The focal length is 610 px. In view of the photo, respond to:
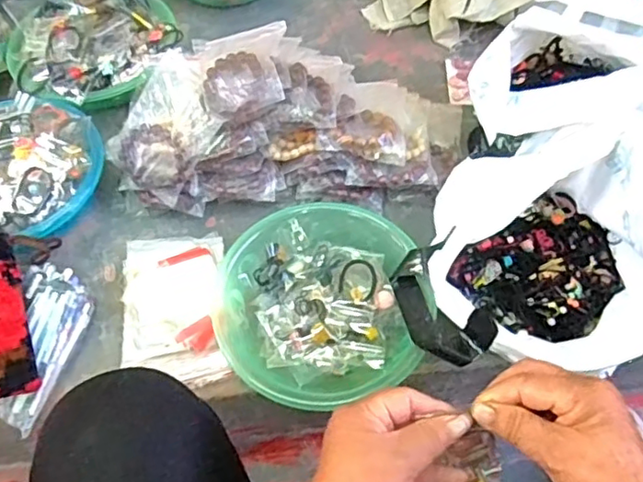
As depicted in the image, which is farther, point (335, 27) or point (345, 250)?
point (335, 27)

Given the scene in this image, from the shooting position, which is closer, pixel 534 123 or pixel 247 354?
pixel 247 354

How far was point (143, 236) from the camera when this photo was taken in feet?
2.584

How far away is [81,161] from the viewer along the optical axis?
0.751 m

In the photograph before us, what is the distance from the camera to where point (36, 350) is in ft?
2.157

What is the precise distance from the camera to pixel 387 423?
0.379m

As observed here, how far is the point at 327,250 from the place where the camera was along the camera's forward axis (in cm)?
73.3

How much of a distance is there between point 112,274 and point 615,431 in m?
0.598

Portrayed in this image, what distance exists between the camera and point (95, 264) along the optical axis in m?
0.765

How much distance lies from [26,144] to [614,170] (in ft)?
2.245

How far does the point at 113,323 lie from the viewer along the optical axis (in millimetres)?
727

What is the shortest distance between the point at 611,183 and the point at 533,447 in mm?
391

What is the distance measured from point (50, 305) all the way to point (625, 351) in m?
0.586

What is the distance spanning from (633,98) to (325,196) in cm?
40.6

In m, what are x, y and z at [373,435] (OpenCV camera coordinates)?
(0.031, 0.116, 0.368)

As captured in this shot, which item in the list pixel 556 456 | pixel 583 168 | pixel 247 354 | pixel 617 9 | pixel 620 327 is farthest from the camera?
pixel 617 9

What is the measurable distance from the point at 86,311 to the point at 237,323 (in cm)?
18.0

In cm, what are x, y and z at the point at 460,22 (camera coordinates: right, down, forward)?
(22.4, -35.3, 96.9)

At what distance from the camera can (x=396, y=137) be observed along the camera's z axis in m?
0.753

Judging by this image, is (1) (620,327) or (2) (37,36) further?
(2) (37,36)

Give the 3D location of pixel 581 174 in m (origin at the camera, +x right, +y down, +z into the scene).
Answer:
(0.319, -0.082, 0.742)

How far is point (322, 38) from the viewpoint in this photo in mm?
973

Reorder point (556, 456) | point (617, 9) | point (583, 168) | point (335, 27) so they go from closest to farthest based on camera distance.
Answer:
point (556, 456), point (583, 168), point (617, 9), point (335, 27)
